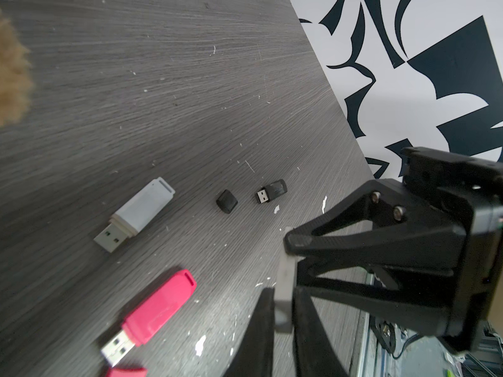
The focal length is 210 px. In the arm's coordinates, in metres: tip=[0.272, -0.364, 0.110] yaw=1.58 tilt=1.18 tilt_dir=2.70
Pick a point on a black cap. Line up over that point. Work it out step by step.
Black cap: at (226, 201)
Going straight down, the gripper lands at: (184, 304)
Gap right in the picture ≈ 0.019 m
Gap up in the picture ≈ 0.079 m
Picture right, in the arm's axes = (cos(yaw), sin(yaw)) = (cos(1.58), sin(1.58)) = (-0.009, 1.000)
Picture up, in the arm's axes = (-sin(yaw), cos(yaw)) = (-1.000, -0.009)
Move = gap right × picture right + gap up × picture up = 0.019 × (-0.009, 1.000) + 0.079 × (-1.000, -0.009) = (-0.079, 0.018) m
Target = tip + move = (0.272, -0.364) + (-0.079, 0.018) = (0.193, -0.346) m
Length of the move = √((-0.079)² + 0.018²) = 0.081 m
Already lined up (within 0.02 m)? 0.081 ≥ 0.02, so no
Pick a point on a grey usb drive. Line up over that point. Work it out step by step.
Grey usb drive: at (288, 264)
Going straight down, the gripper lands at: (184, 304)
Gap right in the picture ≈ 0.003 m
Gap up in the picture ≈ 0.014 m
Picture right, in the arm's axes = (cos(yaw), sin(yaw)) = (cos(1.58), sin(1.58)) = (-0.009, 1.000)
Picture up, in the arm's axes = (-sin(yaw), cos(yaw)) = (-1.000, -0.009)
Move = gap right × picture right + gap up × picture up = 0.003 × (-0.009, 1.000) + 0.014 × (-1.000, -0.009) = (-0.014, 0.003) m
Target = tip + move = (0.272, -0.364) + (-0.014, 0.003) = (0.258, -0.361) m
Length of the move = √((-0.014)² + 0.003²) = 0.014 m
Already lined up (within 0.02 m)? 0.014 < 0.02, so yes
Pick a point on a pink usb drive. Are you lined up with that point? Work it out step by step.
Pink usb drive: at (159, 310)
Going straight down, the gripper lands at: (184, 304)
Gap right in the picture ≈ -0.020 m
Gap up in the picture ≈ -0.004 m
Picture right, in the arm's axes = (cos(yaw), sin(yaw)) = (cos(1.58), sin(1.58)) = (-0.009, 1.000)
Picture up, in the arm's axes = (-sin(yaw), cos(yaw)) = (-1.000, -0.009)
Move = gap right × picture right + gap up × picture up = -0.020 × (-0.009, 1.000) + (-0.004) × (-1.000, -0.009) = (0.004, -0.020) m
Target = tip + move = (0.272, -0.364) + (0.004, -0.020) = (0.276, -0.384) m
Length of the move = √(0.004² + (-0.020)²) = 0.02040 m
Lined up (within 0.02 m)? 0.02040 ≥ 0.02, so no
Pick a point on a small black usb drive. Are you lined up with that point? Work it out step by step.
Small black usb drive: at (272, 193)
Going straight down, the gripper lands at: (184, 304)
Gap right in the picture ≈ 0.076 m
Gap up in the picture ≈ 0.107 m
Picture right, in the arm's axes = (cos(yaw), sin(yaw)) = (cos(1.58), sin(1.58)) = (-0.009, 1.000)
Picture up, in the arm's axes = (-sin(yaw), cos(yaw)) = (-1.000, -0.009)
Move = gap right × picture right + gap up × picture up = 0.076 × (-0.009, 1.000) + 0.107 × (-1.000, -0.009) = (-0.108, 0.075) m
Target = tip + move = (0.272, -0.364) + (-0.108, 0.075) = (0.164, -0.289) m
Length of the move = √((-0.108)² + 0.075²) = 0.131 m
Lined up (within 0.02 m)? 0.131 ≥ 0.02, so no
